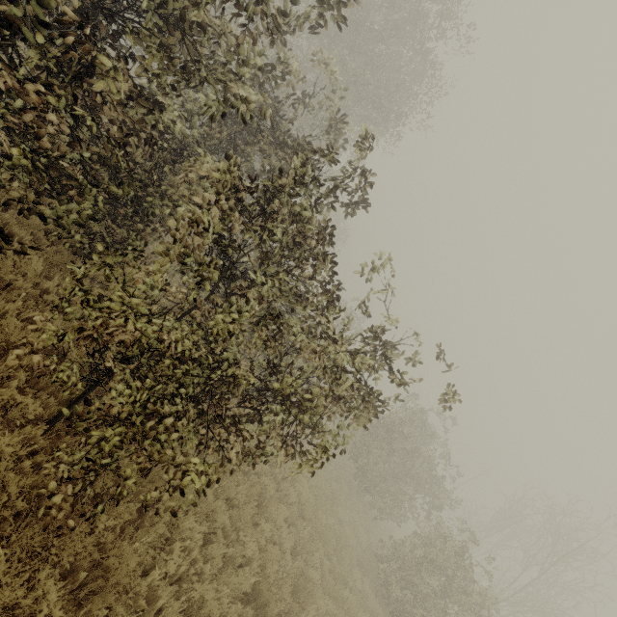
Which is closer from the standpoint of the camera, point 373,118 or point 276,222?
point 276,222

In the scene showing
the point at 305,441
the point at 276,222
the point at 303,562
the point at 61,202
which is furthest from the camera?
the point at 305,441

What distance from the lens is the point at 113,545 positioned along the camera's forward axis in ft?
13.6

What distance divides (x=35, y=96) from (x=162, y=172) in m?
3.62

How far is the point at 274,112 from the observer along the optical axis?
7367 millimetres

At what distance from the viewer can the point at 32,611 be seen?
332cm

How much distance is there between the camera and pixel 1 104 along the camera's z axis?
404 cm

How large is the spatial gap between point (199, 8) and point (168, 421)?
4808 mm

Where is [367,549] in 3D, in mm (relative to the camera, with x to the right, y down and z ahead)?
(2782, 11287, 14477)

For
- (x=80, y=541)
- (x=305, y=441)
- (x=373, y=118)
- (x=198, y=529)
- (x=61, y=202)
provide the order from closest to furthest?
(x=80, y=541) < (x=61, y=202) < (x=198, y=529) < (x=305, y=441) < (x=373, y=118)

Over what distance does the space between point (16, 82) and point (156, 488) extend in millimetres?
5005

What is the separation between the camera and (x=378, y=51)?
543 inches

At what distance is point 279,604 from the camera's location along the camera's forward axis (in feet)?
22.1

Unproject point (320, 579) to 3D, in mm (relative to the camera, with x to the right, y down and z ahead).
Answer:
(364, 8199, 9320)

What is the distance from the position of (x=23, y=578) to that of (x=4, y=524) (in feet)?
2.48

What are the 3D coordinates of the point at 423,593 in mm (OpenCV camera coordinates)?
(4429, 10951, 11859)

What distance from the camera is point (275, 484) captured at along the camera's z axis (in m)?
9.77

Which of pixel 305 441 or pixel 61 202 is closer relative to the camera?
pixel 61 202

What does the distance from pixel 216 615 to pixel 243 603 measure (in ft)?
6.43

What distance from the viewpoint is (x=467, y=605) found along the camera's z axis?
1130 centimetres

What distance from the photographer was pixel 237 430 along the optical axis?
14.6 ft

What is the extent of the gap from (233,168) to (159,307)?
285 inches

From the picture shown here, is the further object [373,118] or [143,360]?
[373,118]
